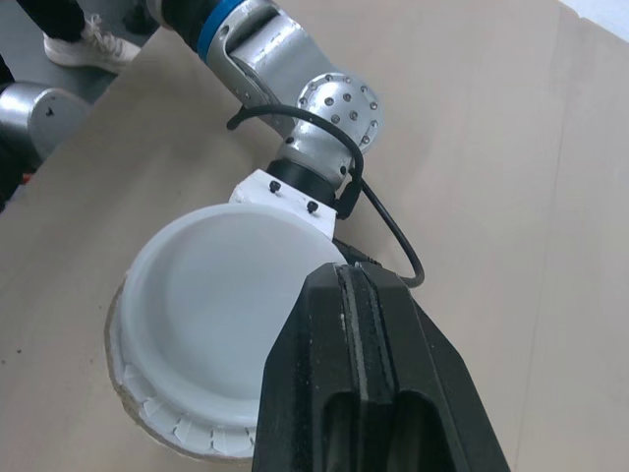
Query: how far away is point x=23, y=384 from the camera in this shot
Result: 0.219 m
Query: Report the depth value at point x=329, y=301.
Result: 0.071 m
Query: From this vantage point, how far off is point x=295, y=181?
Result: 0.227 m
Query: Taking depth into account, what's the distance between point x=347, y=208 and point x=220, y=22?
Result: 0.138 m
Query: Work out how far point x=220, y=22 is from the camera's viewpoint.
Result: 0.231 m
